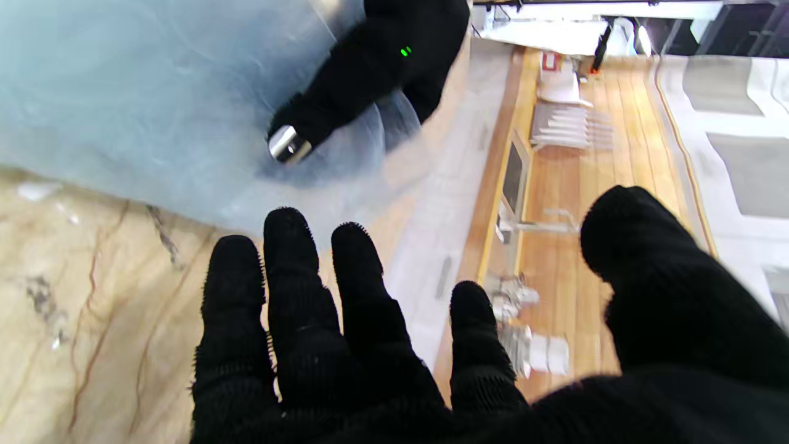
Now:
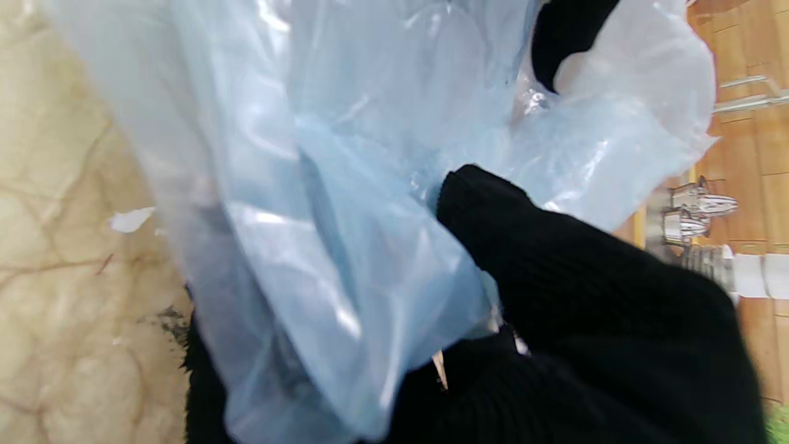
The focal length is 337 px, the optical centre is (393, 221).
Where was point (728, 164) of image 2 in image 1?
[539, 267]
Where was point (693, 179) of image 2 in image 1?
[516, 272]
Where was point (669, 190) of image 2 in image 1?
[499, 277]
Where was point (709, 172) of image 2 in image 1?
[527, 270]
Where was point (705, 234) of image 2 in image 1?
[517, 316]
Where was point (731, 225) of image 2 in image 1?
[534, 312]
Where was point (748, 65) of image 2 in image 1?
[561, 200]
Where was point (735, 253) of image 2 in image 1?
[532, 333]
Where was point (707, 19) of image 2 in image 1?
[543, 162]
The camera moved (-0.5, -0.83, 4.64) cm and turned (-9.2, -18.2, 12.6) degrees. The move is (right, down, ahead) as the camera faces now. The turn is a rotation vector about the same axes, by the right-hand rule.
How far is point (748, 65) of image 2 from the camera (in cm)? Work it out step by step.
In image 1: (561, 200)
Lens distortion: too large to triangulate
Depth ~ 40.7 cm
